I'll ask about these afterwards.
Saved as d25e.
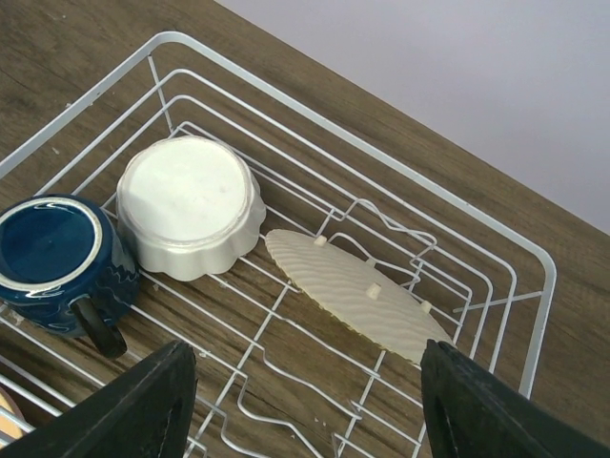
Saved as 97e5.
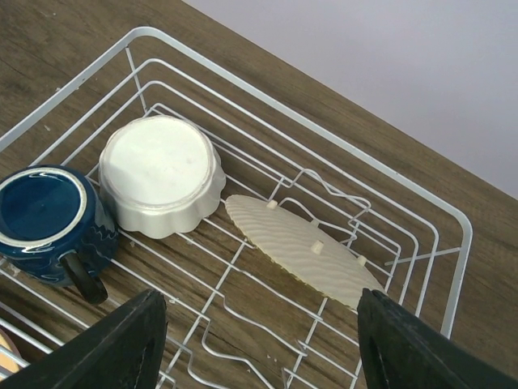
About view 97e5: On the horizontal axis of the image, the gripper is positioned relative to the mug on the right.
